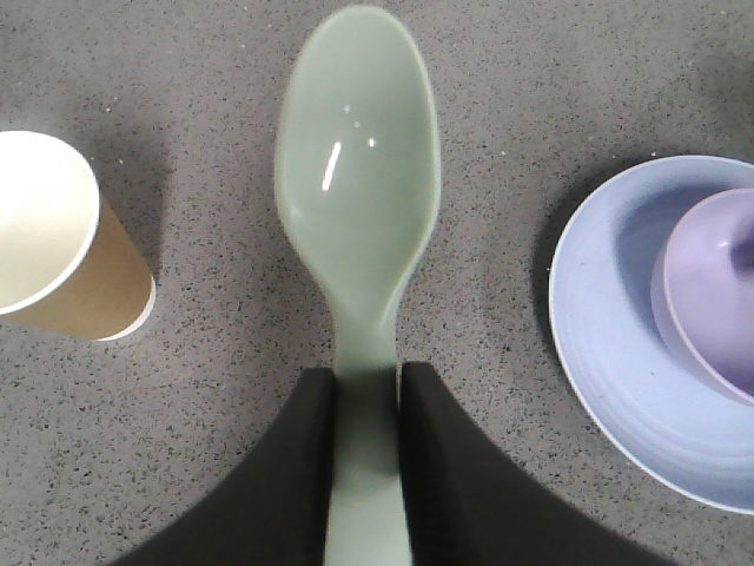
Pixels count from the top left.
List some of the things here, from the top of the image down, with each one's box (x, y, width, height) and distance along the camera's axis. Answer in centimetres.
- beige cup: [0, 131, 156, 209]; 25.5 cm
- light blue plate: [549, 156, 205, 358]; 35.4 cm
- purple cup: [652, 189, 102, 215]; 38.8 cm

